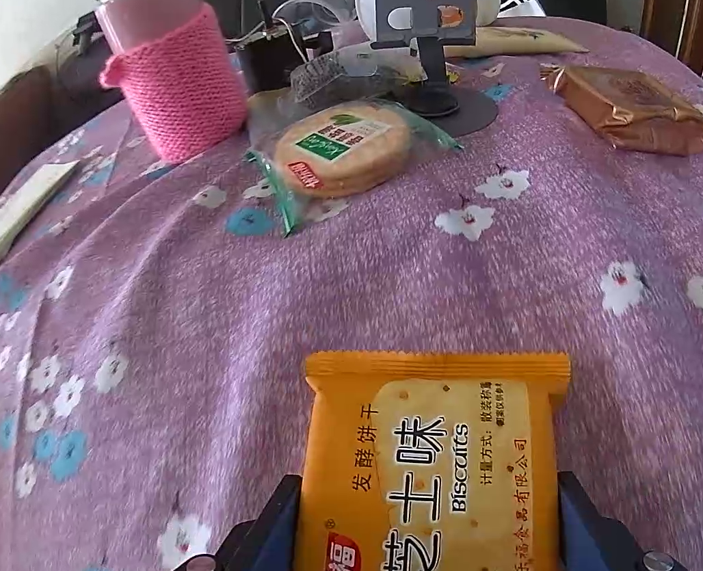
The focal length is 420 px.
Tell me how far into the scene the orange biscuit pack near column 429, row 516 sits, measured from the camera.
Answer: 9.1 centimetres.
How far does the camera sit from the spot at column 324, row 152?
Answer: 22.0 centimetres.
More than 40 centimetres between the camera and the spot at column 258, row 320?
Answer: No.
